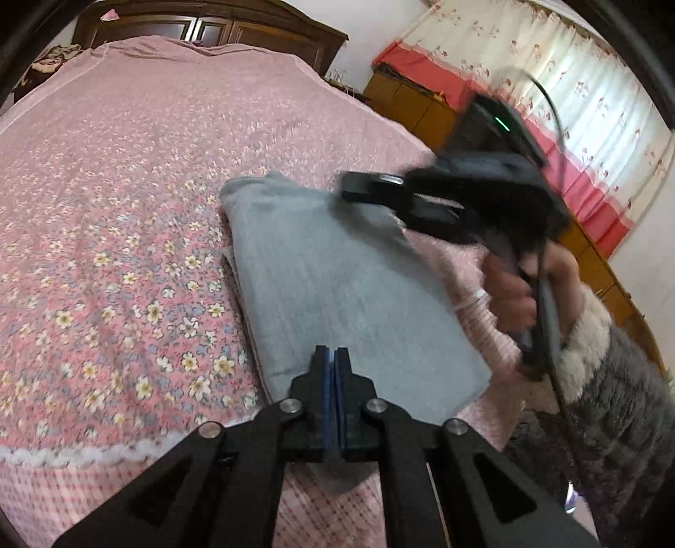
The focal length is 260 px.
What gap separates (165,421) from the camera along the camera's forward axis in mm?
105

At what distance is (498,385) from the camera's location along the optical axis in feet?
0.737

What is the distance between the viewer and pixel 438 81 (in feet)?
5.357

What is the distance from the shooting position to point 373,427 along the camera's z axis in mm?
71

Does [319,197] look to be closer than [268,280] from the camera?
No

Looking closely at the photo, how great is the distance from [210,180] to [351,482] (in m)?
0.280

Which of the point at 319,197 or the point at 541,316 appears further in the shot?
the point at 319,197

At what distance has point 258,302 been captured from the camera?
0.140m

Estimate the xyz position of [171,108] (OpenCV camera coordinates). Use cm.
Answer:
(-27.0, -31.2, 30.9)

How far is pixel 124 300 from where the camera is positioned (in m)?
0.130

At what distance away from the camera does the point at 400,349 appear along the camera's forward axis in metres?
0.143

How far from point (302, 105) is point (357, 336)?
669mm

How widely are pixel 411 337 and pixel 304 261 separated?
0.264 feet

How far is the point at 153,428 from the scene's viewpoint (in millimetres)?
99

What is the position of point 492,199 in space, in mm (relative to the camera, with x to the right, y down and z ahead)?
(85, -46, 108)

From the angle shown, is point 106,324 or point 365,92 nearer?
point 106,324

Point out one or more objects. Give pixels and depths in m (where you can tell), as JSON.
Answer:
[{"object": "furry grey sleeve", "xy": [612, 400]}, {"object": "bed", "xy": [105, 190]}, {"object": "dark wooden headboard", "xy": [210, 25]}, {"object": "folded pants", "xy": [337, 295], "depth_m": 0.153}]

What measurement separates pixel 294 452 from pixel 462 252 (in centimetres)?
35.9
